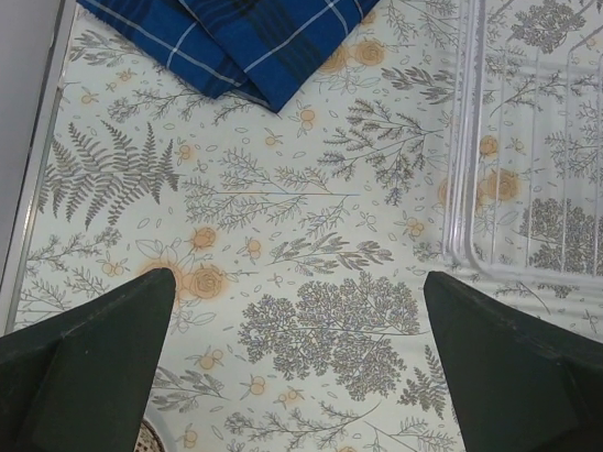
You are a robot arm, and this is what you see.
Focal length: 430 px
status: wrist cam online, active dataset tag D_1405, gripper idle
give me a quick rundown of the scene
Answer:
The wrist view looks down at a pale surface printed with ferns, sprigs and round orange-yellow flowers or fruit. A blue plaid cloth lies at the top and a clear plastic rack or tray with ribs is on the right. Dark gripper fingers come in from the lower left and right, and part of a round item shows at the bottom left.
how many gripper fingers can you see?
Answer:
Two gripper fingers are visible.
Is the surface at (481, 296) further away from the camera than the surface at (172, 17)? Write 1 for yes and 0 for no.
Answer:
0
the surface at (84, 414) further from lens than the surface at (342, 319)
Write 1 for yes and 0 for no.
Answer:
0
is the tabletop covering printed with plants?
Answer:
Yes, ferns and other plants.
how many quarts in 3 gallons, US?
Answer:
There are 12 US quarts in 3 US gallons.
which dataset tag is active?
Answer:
D_1405
